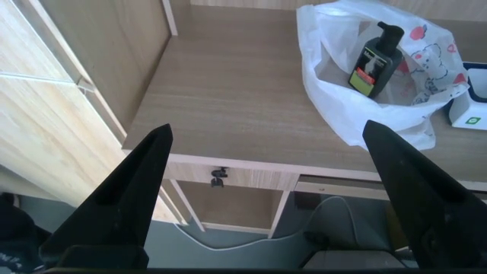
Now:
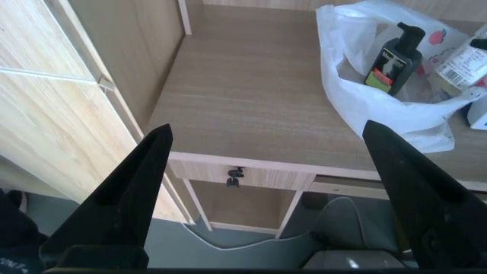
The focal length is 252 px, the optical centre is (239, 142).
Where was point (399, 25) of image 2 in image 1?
[379, 24]
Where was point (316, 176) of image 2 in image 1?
[300, 175]
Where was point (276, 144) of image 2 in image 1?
[258, 144]
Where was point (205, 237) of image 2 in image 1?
[197, 238]
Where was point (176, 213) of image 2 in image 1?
[168, 214]
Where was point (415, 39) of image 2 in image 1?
[395, 38]
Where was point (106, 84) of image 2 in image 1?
[86, 85]
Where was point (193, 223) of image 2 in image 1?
[186, 223]
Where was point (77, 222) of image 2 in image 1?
on the gripper
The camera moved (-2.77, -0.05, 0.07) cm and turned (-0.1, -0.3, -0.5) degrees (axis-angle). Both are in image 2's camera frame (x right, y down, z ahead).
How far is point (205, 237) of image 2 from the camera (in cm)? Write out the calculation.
Match in image 1: (197, 238)
Lens distortion: small
Corrected for the turn = (197, 238) rotated by (0.1, 0.3, 0.5) degrees = (198, 237)
Disparity in x = 198 - 205 = -7 px, too small to triangulate
Estimated depth ~ 101.7 cm
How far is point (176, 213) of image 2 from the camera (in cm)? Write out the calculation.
Match in image 1: (168, 214)
Lens distortion: small
Corrected for the turn = (168, 214) rotated by (0.1, 0.3, 0.5) degrees = (169, 213)
Disparity in x = 169 - 176 = -7 px, too small to triangulate
Estimated depth ~ 89.7 cm
